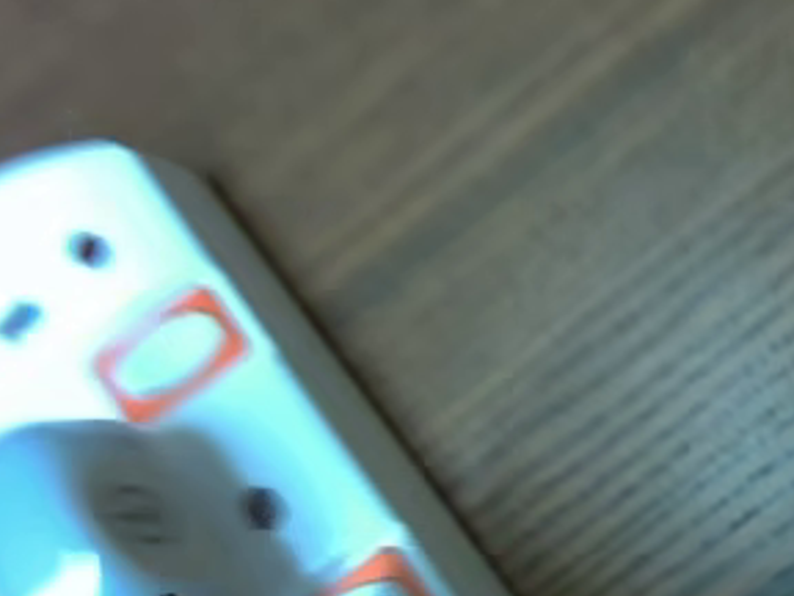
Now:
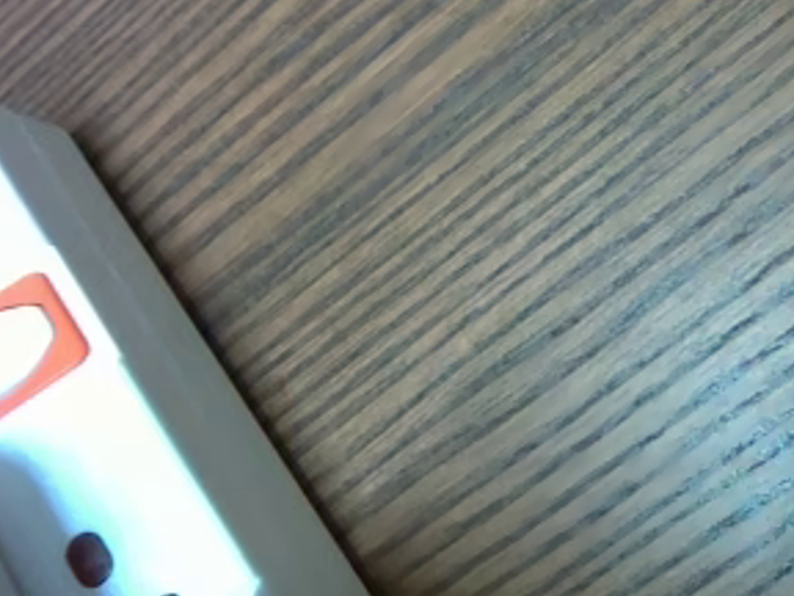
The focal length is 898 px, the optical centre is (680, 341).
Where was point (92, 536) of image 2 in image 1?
[267, 491]
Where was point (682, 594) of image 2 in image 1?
[728, 529]
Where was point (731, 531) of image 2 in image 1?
[766, 477]
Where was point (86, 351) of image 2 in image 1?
[248, 348]
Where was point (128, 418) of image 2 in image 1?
[286, 399]
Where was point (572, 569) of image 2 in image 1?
[639, 515]
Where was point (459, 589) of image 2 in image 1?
[546, 535]
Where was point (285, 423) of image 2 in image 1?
[395, 408]
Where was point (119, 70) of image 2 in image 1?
[244, 124]
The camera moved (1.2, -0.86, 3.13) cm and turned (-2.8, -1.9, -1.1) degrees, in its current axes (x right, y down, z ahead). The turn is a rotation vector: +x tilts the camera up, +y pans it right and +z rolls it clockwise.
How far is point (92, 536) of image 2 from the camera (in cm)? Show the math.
In image 1: (267, 491)
Lens distortion: small
Without the rotation = (267, 491) rotated by (2.8, 1.9, 1.1) degrees = (303, 437)
Parallax in x = 303 - 92 = 211 px
Pixels from centre = 303 - 680 = -377 px
Depth = (focal length * move right - pixels from centre * move ahead) / parallax = (898 * 1.2 - (-377) * 3.13) / 211 = (1077.6 - (-1180.01)) / 211 = 2257.61 / 211 = 10.7 cm
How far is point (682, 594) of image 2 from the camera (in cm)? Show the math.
In image 1: (728, 529)
Lens distortion: small
Without the rotation = (728, 529) rotated by (2.8, 1.9, 1.1) degrees = (754, 485)
Parallax in y = 485 - 594 = -109 px
Pixels from centre = 485 - 341 = 144 px
Depth = (focal length * move down - pixels from centre * move ahead) / parallax = (898 * (-0.86) - 144 * 3.13) / (-109) = (-772.28 - 450.72) / (-109) = -1223 / (-109) = 11.2 cm
